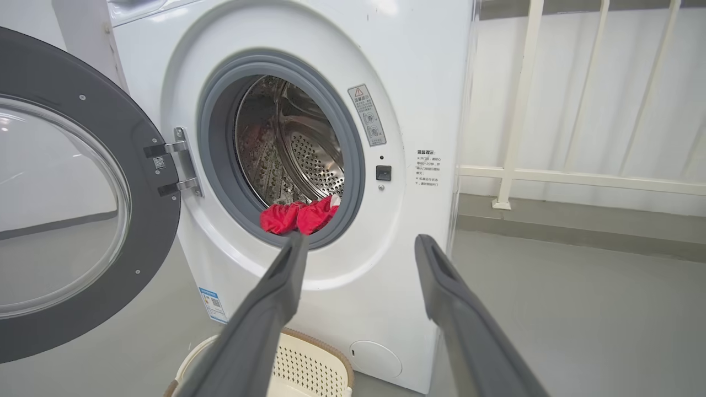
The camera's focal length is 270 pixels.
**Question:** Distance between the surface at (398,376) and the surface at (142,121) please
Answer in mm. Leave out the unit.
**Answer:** 650

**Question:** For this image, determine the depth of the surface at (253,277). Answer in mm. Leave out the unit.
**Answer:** 564

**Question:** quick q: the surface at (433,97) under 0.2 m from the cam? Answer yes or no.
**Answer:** no

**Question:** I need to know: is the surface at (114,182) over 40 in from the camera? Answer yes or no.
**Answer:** no

